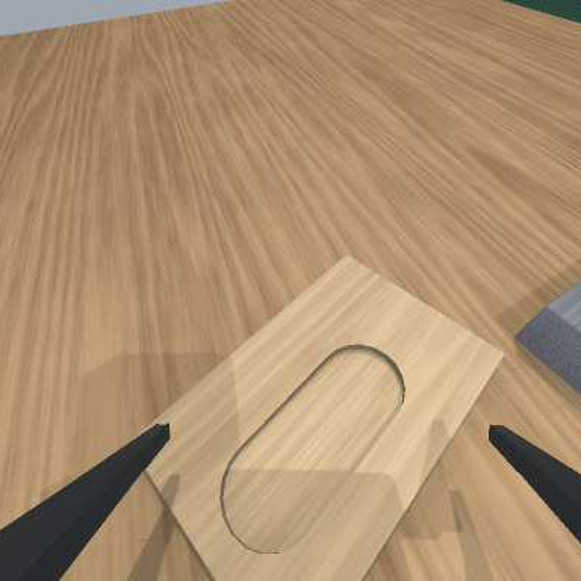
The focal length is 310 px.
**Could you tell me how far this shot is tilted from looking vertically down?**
Roughly 37 deg

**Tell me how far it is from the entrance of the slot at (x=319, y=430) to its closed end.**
Roughly 0.5cm

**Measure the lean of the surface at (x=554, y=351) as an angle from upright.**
Roughly 0 deg

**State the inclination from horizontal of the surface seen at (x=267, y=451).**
Roughly 0 deg

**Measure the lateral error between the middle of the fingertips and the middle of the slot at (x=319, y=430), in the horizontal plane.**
Roughly 0.7cm

